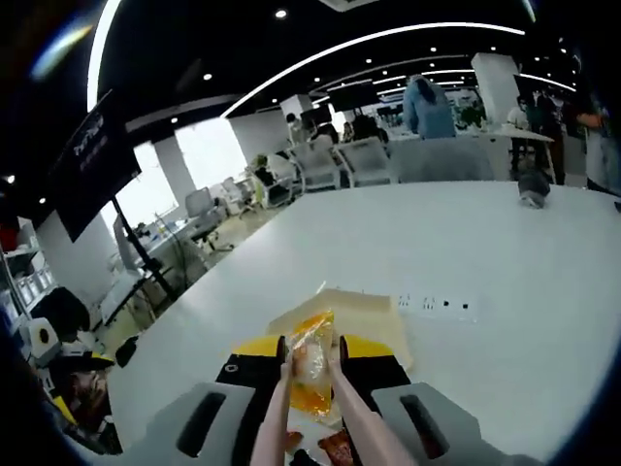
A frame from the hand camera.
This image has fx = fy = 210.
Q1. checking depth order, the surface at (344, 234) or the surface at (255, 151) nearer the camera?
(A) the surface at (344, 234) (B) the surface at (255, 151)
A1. (A) the surface at (344, 234)

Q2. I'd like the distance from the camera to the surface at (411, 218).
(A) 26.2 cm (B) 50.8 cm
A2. (B) 50.8 cm

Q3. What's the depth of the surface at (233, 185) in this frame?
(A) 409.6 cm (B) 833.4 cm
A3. (A) 409.6 cm

